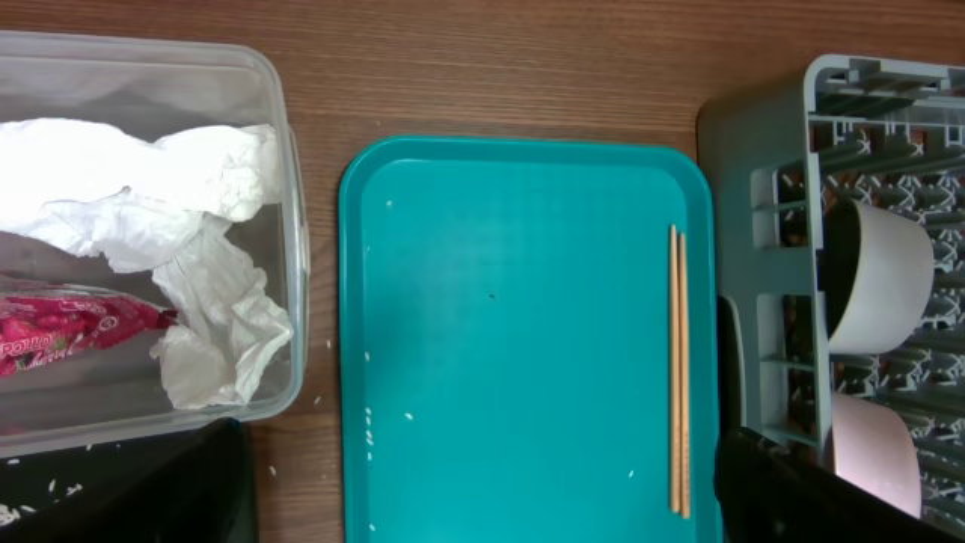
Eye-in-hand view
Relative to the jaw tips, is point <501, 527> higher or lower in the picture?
Lower
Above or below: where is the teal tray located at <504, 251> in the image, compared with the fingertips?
Above
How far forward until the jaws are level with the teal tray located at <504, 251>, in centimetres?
28.0 cm
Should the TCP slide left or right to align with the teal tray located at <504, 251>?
Right
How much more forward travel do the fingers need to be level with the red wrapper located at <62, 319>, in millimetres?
136 mm
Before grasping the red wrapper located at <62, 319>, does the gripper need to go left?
Yes
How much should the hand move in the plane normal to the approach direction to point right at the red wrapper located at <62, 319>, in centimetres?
Left 21.0 cm, down 5.5 cm
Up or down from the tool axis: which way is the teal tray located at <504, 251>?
Down
